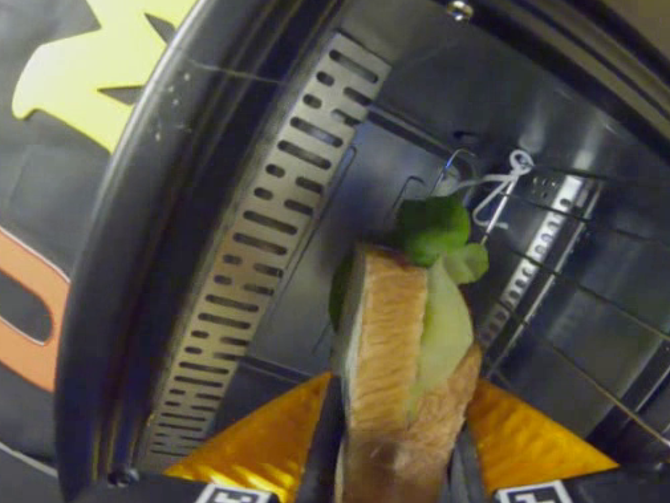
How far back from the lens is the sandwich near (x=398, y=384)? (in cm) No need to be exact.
11
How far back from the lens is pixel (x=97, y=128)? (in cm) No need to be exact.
51
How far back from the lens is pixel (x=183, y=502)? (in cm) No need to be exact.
7
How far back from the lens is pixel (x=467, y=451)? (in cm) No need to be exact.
9
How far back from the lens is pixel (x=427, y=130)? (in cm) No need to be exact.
24
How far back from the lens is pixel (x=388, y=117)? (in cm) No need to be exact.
24
